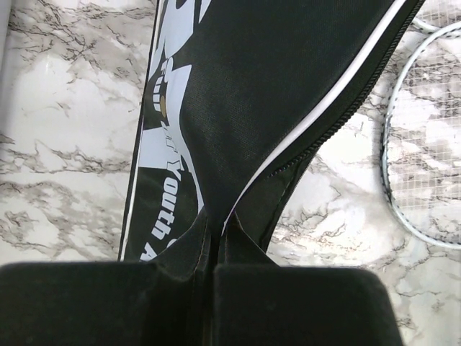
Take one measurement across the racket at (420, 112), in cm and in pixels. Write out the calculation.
Actual span ≈ 22.0 cm
Opposite edges: (420, 44), (420, 238)
Apparent span = 238 − 44 = 194 px
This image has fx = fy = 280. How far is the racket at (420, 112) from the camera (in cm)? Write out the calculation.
Depth = focal length × actual span ÷ apparent span = 280 × 22.0 ÷ 194 = 31.8 cm
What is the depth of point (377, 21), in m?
0.093
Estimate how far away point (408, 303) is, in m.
0.344
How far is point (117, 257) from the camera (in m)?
0.322
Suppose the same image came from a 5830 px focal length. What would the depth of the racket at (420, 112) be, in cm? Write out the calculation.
Depth = focal length × actual span ÷ apparent span = 5830 × 22.0 ÷ 194 = 661.1 cm
